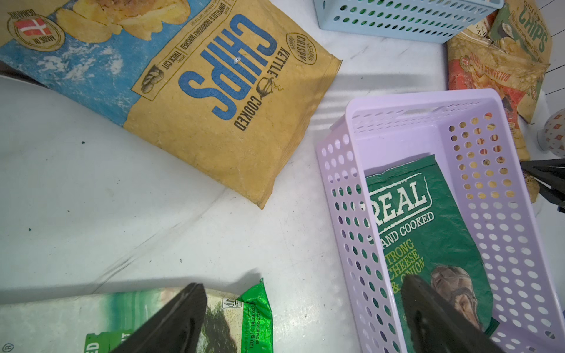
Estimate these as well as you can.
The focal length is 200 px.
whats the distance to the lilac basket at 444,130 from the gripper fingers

The straight-line distance between the gripper tips and the lilac basket at 444,130 is 0.348 m.

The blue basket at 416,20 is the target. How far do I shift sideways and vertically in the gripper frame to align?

The sideways and vertical offset from the gripper's axis to the blue basket at 416,20 is 0.178 m right and 0.148 m up.

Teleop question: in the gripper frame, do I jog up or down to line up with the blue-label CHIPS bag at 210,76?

To aim directly at the blue-label CHIPS bag at 210,76, the end effector must shift, in its own frame, up.

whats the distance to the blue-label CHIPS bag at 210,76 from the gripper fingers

The straight-line distance between the gripper tips and the blue-label CHIPS bag at 210,76 is 0.186 m.

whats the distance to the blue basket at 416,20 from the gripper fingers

The straight-line distance between the gripper tips and the blue basket at 416,20 is 0.367 m.

